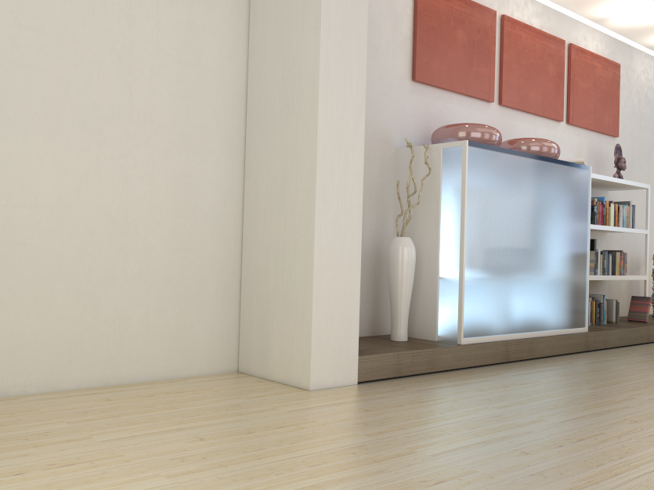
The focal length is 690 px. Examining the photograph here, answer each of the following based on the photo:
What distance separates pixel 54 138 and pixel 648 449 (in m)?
3.15

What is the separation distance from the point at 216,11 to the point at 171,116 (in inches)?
29.0

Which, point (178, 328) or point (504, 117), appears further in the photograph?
point (504, 117)

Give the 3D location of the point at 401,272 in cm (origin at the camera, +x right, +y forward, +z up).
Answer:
(51, 474, -19)

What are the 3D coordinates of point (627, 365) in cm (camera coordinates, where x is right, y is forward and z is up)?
(221, 503, -88)

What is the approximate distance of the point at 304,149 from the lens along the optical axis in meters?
3.91

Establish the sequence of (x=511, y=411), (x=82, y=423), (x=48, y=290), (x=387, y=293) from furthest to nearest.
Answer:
(x=387, y=293)
(x=48, y=290)
(x=511, y=411)
(x=82, y=423)

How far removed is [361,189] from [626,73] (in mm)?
4958

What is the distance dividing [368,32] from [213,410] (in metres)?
3.02

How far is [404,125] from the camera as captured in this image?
5.28 meters

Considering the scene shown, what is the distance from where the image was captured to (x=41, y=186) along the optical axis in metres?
3.59

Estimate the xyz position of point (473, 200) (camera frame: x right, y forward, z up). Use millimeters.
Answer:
(1010, 4755, 305)

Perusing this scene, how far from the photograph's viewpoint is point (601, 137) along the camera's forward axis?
7213 mm

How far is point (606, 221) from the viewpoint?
6499 millimetres

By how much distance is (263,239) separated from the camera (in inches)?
165

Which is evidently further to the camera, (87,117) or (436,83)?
(436,83)

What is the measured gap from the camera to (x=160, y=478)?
2293mm

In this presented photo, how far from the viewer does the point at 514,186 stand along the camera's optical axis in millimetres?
5060

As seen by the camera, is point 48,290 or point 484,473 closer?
point 484,473

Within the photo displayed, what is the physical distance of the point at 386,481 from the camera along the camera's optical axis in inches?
90.5

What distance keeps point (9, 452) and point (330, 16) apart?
8.82ft

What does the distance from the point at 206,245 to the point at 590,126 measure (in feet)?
15.0

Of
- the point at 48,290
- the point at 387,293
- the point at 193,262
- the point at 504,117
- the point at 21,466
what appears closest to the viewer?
the point at 21,466
